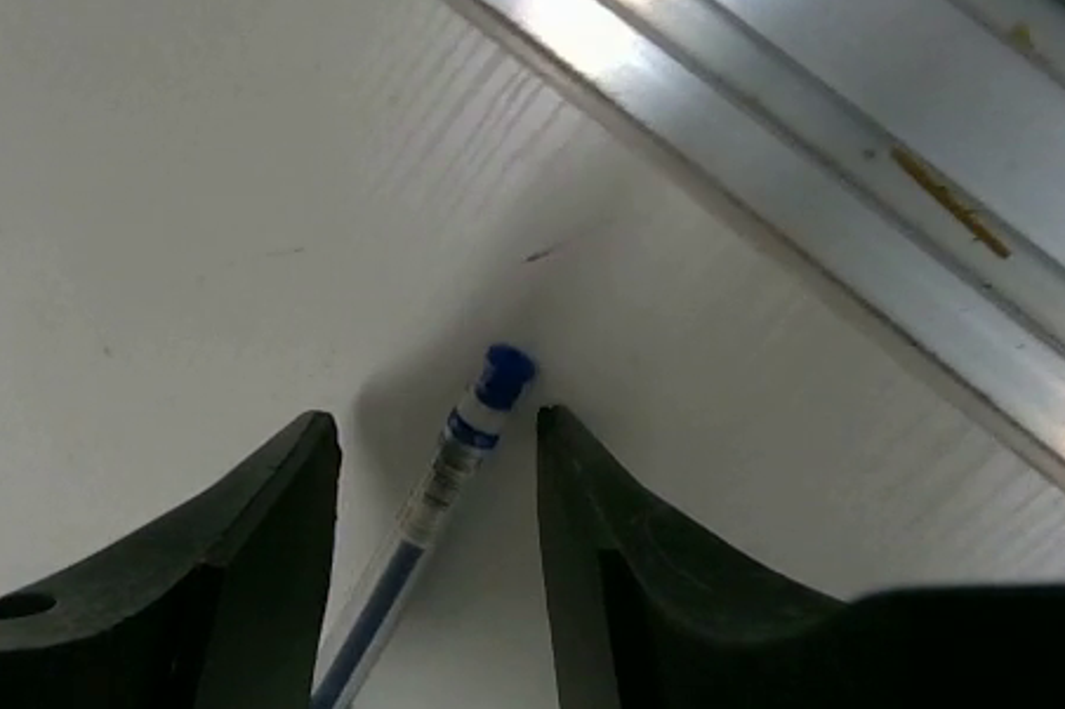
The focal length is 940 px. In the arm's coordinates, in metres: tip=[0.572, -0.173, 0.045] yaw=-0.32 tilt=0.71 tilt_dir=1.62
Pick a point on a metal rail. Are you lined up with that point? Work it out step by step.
Metal rail: pixel (842, 43)
Going straight down, the gripper lands at: (454, 408)
Error right in the picture: about 0.058 m
Error up in the picture: about 0.059 m
Picture right, in the arm's axes = (cos(yaw), sin(yaw)) = (cos(-0.32), sin(-0.32)) = (0.949, -0.315)
Picture up, in the arm's axes = (-sin(yaw), cos(yaw)) = (0.315, 0.949)
Move = error right * picture right + error up * picture up = 0.058 * (0.949, -0.315) + 0.059 * (0.315, 0.949) = (0.074, 0.038) m
Goal = tip + move = (0.572, -0.173) + (0.074, 0.038) = (0.646, -0.135) m
Length of the move = sqrt(0.074^2 + 0.038^2) = 0.083 m
Lined up (within 0.02 m)? 0.083 >= 0.02, so no
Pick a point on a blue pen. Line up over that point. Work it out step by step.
Blue pen: pixel (430, 521)
Going straight down, the gripper lands at: (454, 408)
Error right in the picture: about -0.005 m
Error up in the picture: about -0.021 m
Picture right, in the arm's axes = (cos(yaw), sin(yaw)) = (cos(-0.32), sin(-0.32)) = (0.949, -0.315)
Picture up, in the arm's axes = (-sin(yaw), cos(yaw)) = (0.315, 0.949)
Move = error right * picture right + error up * picture up = -0.005 * (0.949, -0.315) + (-0.021) * (0.315, 0.949) = (-0.011, -0.018) m
Goal = tip + move = (0.572, -0.173) + (-0.011, -0.018) = (0.561, -0.191) m
Length of the move = sqrt((-0.011)^2 + (-0.018)^2) = 0.021 m
Lined up already (within 0.02 m)? 0.021 >= 0.02, so no
